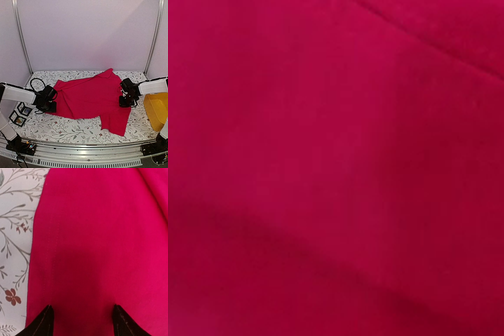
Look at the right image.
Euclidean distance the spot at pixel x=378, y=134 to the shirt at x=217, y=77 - 2.6 centimeters.
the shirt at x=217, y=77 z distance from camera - 8.9 centimeters.
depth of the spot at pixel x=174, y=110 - 9.0 centimeters.
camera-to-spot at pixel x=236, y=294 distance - 9.1 centimeters.
